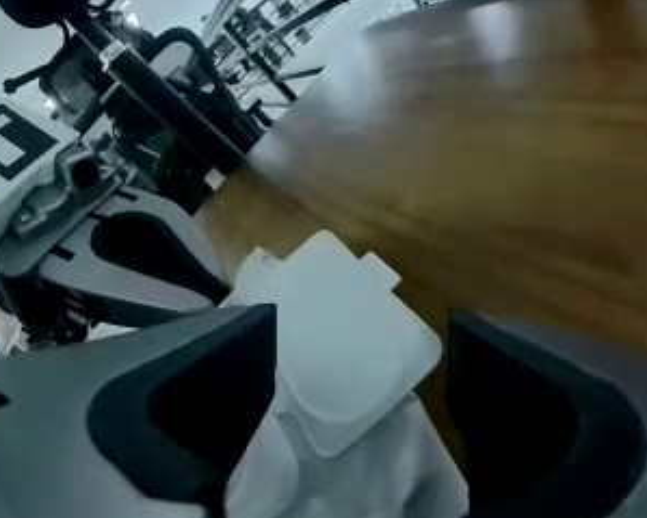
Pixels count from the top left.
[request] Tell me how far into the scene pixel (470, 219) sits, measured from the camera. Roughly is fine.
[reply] About 16 cm.
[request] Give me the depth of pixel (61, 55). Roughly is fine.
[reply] About 59 cm.
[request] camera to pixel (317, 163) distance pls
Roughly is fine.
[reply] About 30 cm.
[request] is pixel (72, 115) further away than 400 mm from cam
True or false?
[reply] True.
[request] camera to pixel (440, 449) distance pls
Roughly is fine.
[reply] About 12 cm.
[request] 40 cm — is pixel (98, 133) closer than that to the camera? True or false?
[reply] False.
